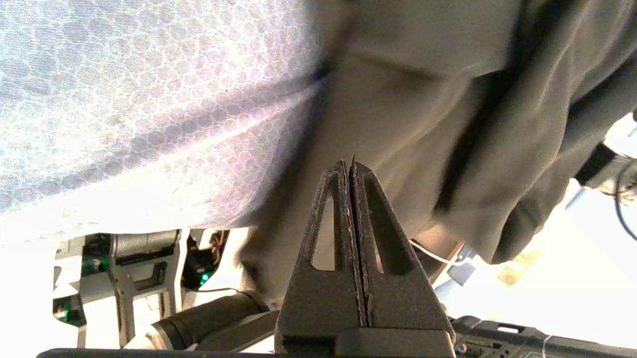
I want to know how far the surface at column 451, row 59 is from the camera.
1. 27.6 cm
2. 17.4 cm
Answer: 2
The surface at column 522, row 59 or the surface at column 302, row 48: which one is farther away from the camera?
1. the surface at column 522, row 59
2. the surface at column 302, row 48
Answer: 1
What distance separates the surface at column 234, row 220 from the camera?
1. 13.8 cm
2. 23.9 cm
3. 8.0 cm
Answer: 2
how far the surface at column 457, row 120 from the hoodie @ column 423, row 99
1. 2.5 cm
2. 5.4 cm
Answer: 2
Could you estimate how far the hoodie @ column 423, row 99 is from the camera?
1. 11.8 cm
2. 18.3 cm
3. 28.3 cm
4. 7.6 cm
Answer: 2
